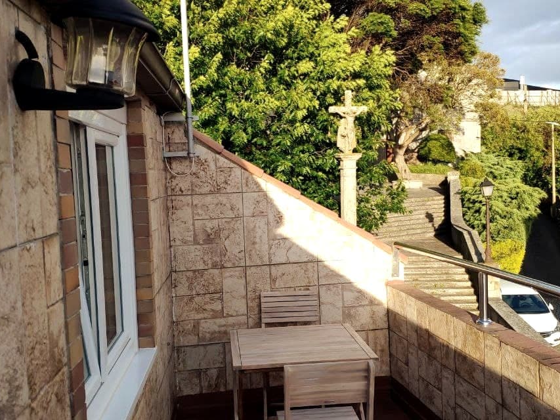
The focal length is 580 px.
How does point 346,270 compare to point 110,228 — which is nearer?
point 110,228

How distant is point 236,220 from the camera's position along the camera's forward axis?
5295mm

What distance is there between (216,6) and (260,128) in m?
2.72

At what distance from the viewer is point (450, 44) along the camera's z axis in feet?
70.8

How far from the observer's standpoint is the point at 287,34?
10811 mm

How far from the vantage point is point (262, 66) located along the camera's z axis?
10.4 meters

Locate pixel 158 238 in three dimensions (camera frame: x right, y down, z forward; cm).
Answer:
(-95, 22, 453)

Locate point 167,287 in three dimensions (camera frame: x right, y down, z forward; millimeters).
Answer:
(-972, 674, 5014)

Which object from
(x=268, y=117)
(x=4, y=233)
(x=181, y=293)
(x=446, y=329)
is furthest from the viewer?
(x=268, y=117)

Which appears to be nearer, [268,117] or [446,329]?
[446,329]

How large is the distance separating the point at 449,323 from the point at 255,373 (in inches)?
80.4

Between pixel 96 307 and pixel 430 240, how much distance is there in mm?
17935

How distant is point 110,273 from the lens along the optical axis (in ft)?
11.8

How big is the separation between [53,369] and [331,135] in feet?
31.4

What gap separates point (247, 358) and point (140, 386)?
3.16 ft

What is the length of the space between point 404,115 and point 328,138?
1351 centimetres

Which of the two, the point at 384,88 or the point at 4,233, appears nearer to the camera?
the point at 4,233

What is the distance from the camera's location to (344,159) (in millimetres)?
10211

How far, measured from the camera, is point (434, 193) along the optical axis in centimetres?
2327

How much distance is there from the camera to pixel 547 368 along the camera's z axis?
3.04 metres

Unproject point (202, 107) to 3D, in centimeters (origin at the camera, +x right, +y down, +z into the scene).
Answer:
(-138, -183, 1029)

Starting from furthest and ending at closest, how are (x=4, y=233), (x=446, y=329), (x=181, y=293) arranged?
1. (x=181, y=293)
2. (x=446, y=329)
3. (x=4, y=233)

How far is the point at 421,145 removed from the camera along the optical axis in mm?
29540
